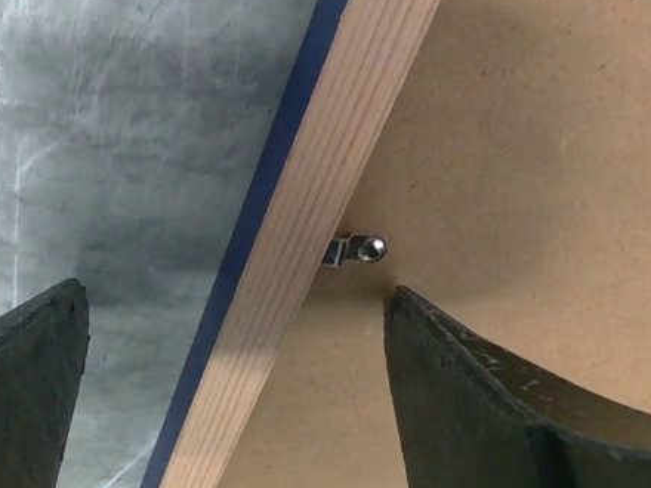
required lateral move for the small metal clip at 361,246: right
